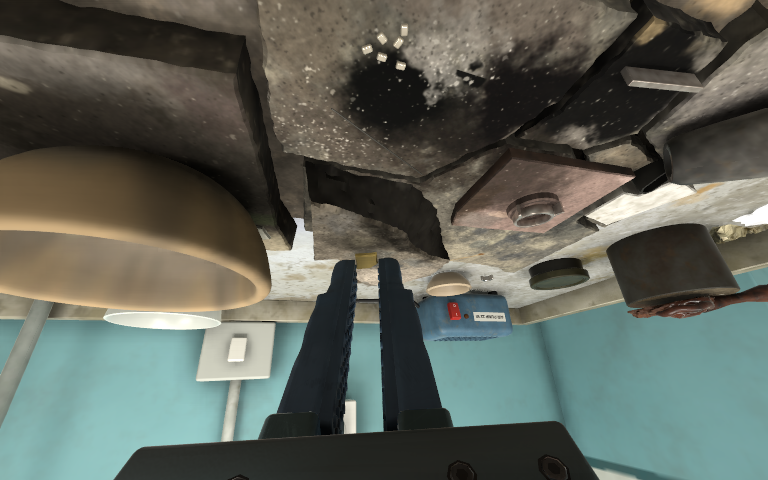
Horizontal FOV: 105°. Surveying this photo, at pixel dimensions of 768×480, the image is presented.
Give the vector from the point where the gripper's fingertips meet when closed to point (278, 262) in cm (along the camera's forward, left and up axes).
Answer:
(17.6, 11.3, -0.8)

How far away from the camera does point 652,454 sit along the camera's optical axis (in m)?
0.481

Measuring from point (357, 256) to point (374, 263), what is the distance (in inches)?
0.46

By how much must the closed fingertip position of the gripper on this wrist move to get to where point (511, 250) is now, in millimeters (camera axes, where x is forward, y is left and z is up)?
(82, -116, 9)

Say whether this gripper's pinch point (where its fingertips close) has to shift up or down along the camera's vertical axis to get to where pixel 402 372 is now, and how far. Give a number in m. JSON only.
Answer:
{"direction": "down", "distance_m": 0.019}

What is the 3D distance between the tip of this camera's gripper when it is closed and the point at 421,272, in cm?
6.7

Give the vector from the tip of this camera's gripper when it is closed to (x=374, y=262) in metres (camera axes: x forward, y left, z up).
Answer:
(-0.003, -0.004, 0.006)

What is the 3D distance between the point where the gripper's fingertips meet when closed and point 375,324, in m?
0.442

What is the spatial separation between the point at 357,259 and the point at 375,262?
1.0cm

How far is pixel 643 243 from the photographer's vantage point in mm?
304

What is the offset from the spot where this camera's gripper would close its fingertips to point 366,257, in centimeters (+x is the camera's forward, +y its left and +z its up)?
(-0.7, 0.0, 0.9)

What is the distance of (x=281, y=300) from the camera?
50.2 cm

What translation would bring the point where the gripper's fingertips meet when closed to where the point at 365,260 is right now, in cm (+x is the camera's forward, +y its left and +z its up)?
(-0.5, 0.1, 0.7)

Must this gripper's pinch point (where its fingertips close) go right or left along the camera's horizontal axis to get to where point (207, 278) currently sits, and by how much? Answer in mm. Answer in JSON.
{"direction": "left", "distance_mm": 90}

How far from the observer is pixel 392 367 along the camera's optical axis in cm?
8.6

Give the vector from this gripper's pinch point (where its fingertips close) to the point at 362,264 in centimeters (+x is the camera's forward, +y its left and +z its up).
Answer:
(-0.2, 0.3, 0.5)

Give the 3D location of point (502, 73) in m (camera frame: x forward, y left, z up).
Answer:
(0.100, -0.040, 0.056)

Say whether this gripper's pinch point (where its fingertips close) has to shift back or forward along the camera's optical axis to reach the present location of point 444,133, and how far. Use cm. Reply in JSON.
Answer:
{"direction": "back", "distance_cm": 4.3}

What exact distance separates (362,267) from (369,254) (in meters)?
0.013

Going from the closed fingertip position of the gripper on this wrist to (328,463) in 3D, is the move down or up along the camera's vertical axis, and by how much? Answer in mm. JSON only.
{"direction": "down", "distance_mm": 20}
